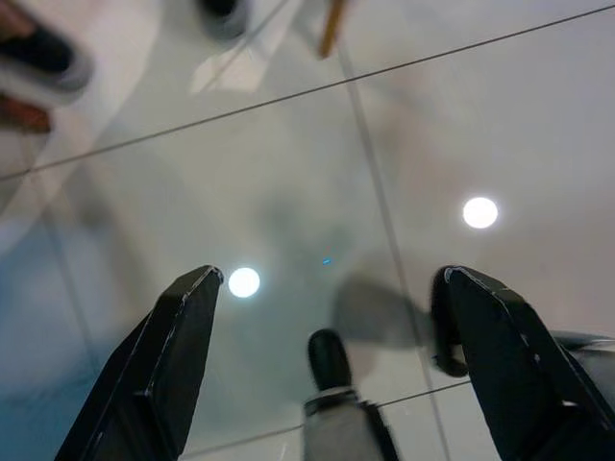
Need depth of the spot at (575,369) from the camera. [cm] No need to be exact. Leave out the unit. 7
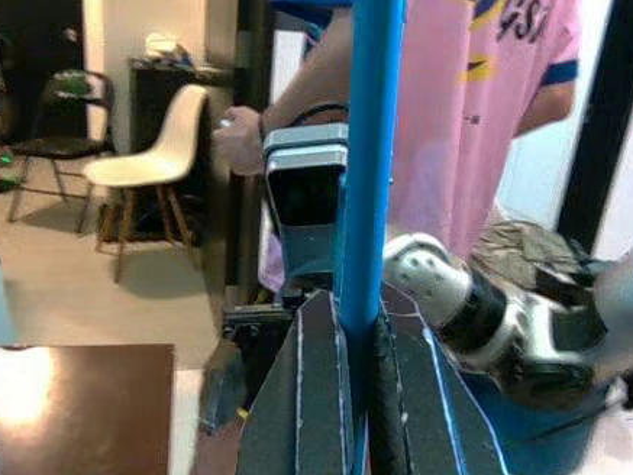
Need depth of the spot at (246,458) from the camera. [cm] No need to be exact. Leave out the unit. 7
